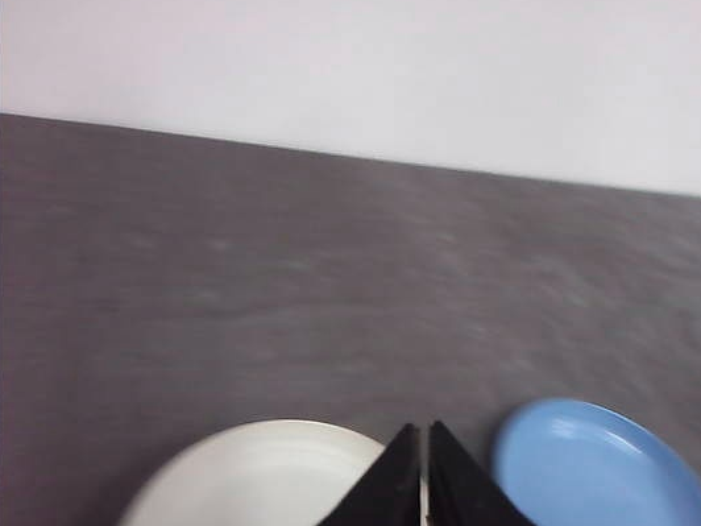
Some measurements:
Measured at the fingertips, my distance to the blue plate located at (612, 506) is 42.6 cm.
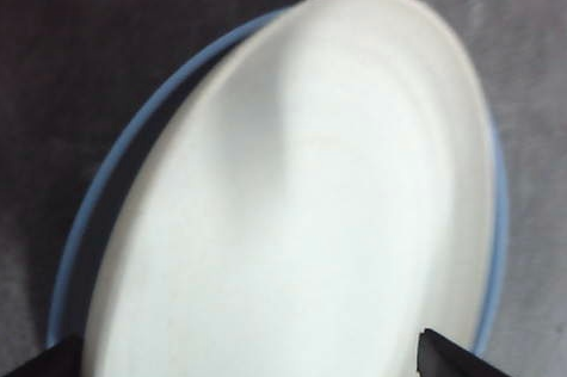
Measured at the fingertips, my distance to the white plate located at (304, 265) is 7.7 cm.
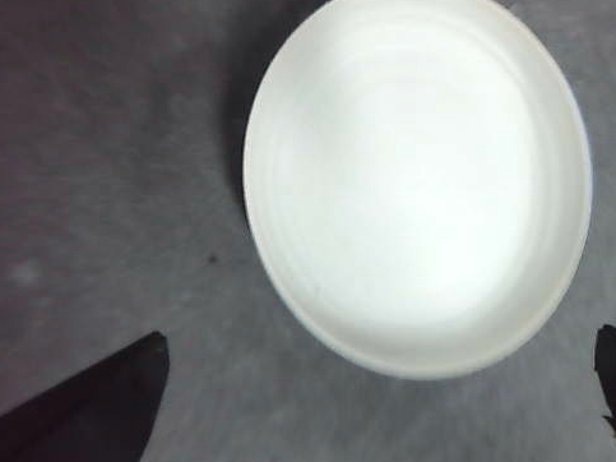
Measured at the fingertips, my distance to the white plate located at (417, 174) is 20.5 cm.
